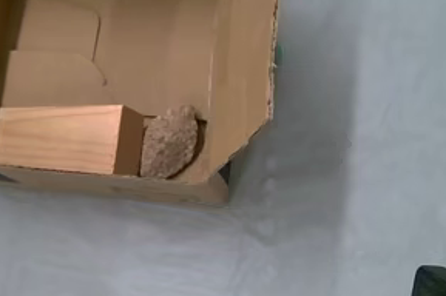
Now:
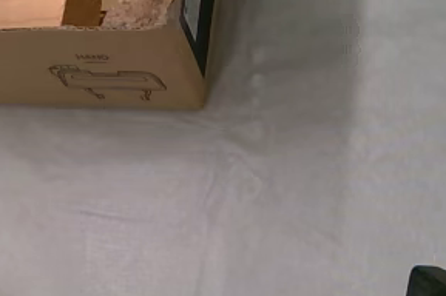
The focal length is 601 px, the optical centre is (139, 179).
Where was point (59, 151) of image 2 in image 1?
[110, 235]
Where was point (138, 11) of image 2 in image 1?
[174, 127]
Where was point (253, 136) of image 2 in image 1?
[267, 231]
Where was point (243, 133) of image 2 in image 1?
[259, 228]
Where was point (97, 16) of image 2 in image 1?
[141, 132]
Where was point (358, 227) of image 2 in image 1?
out of view
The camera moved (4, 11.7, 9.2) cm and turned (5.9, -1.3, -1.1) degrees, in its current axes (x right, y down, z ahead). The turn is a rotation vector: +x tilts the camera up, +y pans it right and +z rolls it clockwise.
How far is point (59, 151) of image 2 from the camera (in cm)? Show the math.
In image 1: (110, 235)
Lens distortion: small
Corrected for the turn = (110, 235) rotated by (-5.9, 1.3, 1.1) degrees = (122, 298)
Shift in y = 298 - 151 = 147 px
Pixels from centre = 298 - 179 = 119 px
Depth = (focal length * move down - pixels from centre * move ahead) / shift = (601 * 11.7 - 119 * 9.2) / 147 = (7031.7 - 1094.8) / 147 = 5936.9 / 147 = 40.4 cm
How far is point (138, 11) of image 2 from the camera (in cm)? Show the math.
In image 1: (174, 127)
Lens distortion: small
Corrected for the turn = (174, 127) rotated by (-5.9, 1.3, 1.1) degrees = (188, 190)
Shift in y = 190 - 11 = 179 px
Pixels from centre = 190 - 179 = 11 px
Depth = (focal length * move down - pixels from centre * move ahead) / shift = (601 * 11.7 - 11 * 9.2) / 179 = (7031.7 - 101.2) / 179 = 6930.5 / 179 = 38.7 cm
